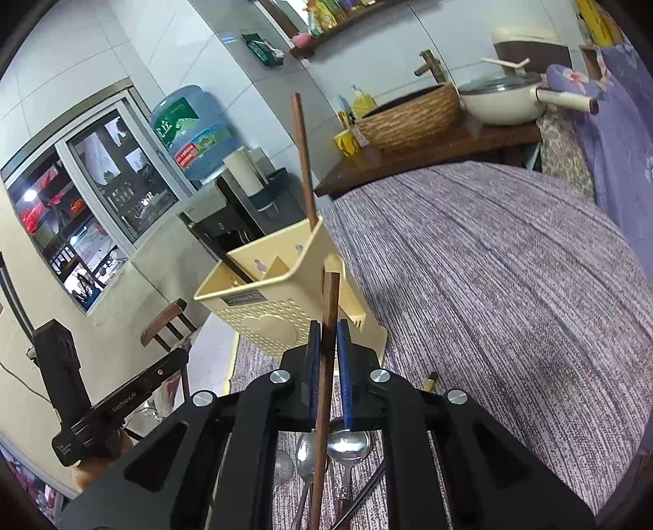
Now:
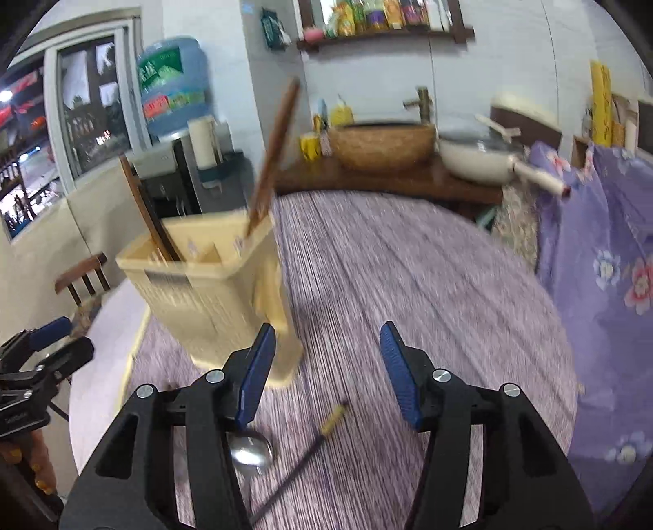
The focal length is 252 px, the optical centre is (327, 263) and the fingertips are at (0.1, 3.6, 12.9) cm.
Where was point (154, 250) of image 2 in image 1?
[228, 280]
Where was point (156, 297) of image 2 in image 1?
[239, 319]
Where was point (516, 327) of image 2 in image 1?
[586, 260]
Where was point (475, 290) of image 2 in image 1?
[539, 232]
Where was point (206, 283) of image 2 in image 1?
[275, 291]
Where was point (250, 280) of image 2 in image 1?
[318, 280]
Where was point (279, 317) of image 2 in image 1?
[355, 308]
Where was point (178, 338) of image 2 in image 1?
[267, 352]
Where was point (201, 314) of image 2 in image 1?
[283, 323]
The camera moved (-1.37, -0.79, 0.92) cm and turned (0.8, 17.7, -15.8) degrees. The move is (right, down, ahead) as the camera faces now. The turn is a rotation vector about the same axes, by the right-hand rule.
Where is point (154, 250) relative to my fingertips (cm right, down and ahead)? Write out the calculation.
Same point in image 1: (228, 280)
Lens distortion: too large to triangulate
Depth by eye ≈ 20.6 cm
Right of the camera ≈ -17.0 cm
Down from the camera ≈ -1.3 cm
From the fingertips = (right, down, depth) − fingertips = (-17.0, -1.3, 20.6) − (0.1, 3.6, 12.9) = (-17.1, -4.9, 7.7) cm
Is that point where the fingertips would close? no
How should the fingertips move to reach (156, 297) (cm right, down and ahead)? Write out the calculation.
Same point in image 1: (239, 319)
Lens distortion: too large to triangulate
Depth by eye ≈ 17.4 cm
Right of the camera ≈ -14.2 cm
Down from the camera ≈ 2.8 cm
From the fingertips = (right, down, depth) − fingertips = (-14.2, 2.8, 17.4) − (0.1, 3.6, 12.9) = (-14.3, -0.8, 4.5) cm
Is that point where the fingertips would close? no
